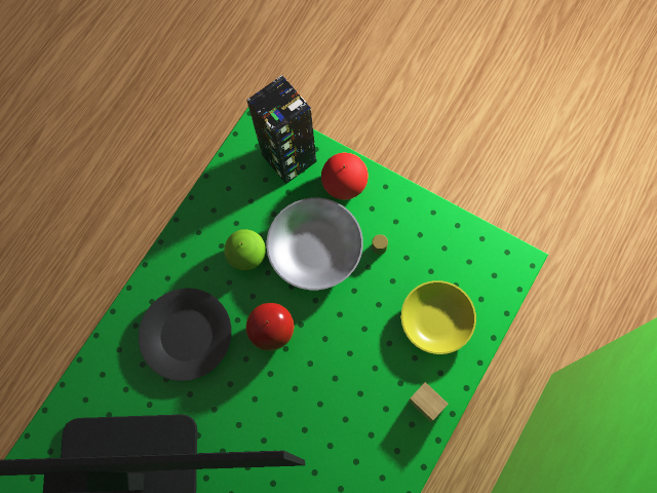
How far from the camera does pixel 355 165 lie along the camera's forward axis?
1286 millimetres

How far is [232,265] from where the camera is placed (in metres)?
1.28

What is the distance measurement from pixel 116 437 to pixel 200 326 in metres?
0.22

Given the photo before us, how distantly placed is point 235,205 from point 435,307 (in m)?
0.40

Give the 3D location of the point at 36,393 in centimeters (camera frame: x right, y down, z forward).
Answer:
(-78.6, 39.6, 203.3)

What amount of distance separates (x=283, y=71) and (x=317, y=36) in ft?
0.52

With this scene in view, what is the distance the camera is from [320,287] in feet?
4.15

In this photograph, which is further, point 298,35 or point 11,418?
point 298,35

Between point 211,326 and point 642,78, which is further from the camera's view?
point 642,78

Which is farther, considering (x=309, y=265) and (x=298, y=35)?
(x=298, y=35)

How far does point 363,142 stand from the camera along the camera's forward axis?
87.53 inches

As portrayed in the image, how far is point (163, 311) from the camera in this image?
128.3 centimetres

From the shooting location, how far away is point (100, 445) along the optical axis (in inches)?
48.06

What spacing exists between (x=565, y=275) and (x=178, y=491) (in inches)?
51.04

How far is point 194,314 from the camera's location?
1286 mm

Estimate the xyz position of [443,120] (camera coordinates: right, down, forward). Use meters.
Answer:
(0.342, -0.372, 2.236)

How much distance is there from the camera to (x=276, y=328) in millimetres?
1208
